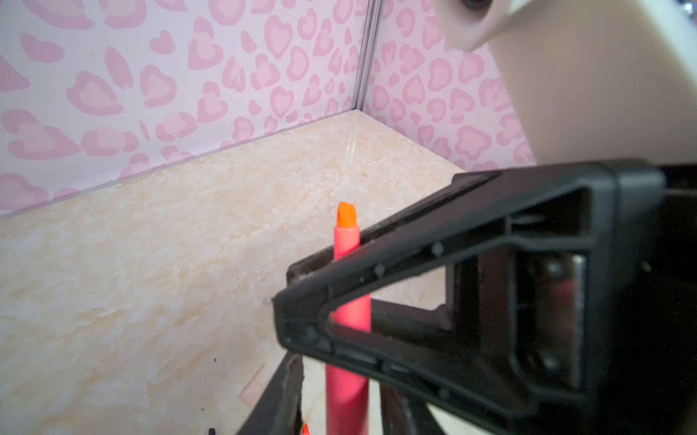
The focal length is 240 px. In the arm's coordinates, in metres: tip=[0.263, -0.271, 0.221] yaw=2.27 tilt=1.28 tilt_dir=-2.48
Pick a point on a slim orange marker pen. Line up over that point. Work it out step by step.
Slim orange marker pen: pixel (347, 385)
Spot straight below the gripper: (337, 358)
Error right in the image ≈ 0.002 m
Error up in the image ≈ -0.010 m
Image right, in the arm's axes = (cos(yaw), sin(yaw)) = (cos(2.27), sin(2.27)) = (-0.644, 0.765)
Image up, in the arm's axes = (-sin(yaw), cos(yaw)) = (-0.765, -0.644)
Move = error right * image right + error up * image up = 0.002 * (-0.644, 0.765) + (-0.010) * (-0.765, -0.644) = (0.006, 0.008) m
Target = tip + move = (0.263, -0.271) + (0.006, 0.008) = (0.269, -0.263) m
Length of the move = sqrt(0.006^2 + 0.008^2) = 0.010 m
Lined up before the move (within 0.02 m)? 0.010 < 0.02, so yes
